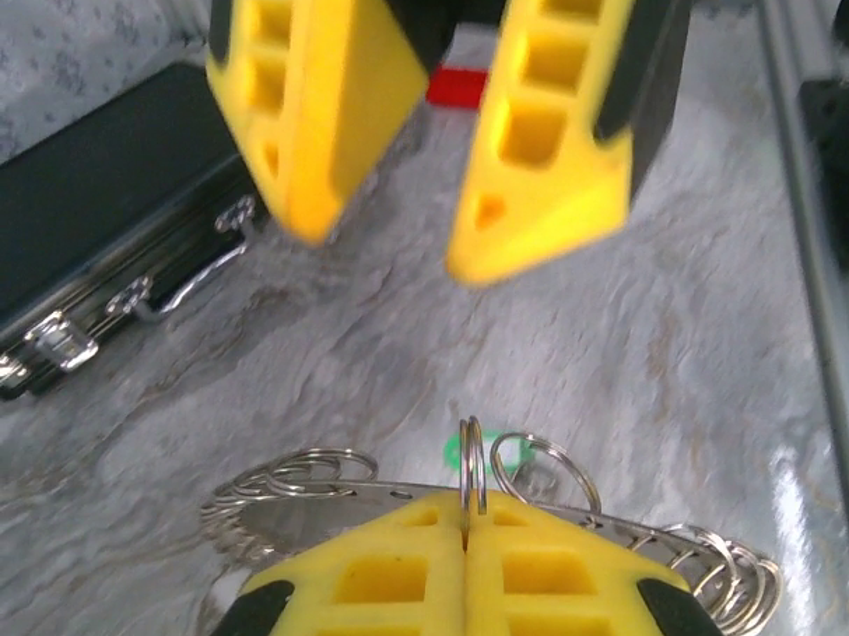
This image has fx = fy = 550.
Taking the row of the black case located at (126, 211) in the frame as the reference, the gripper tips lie below it.
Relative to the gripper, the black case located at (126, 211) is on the left.
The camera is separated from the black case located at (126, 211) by 38.1 centimeters.
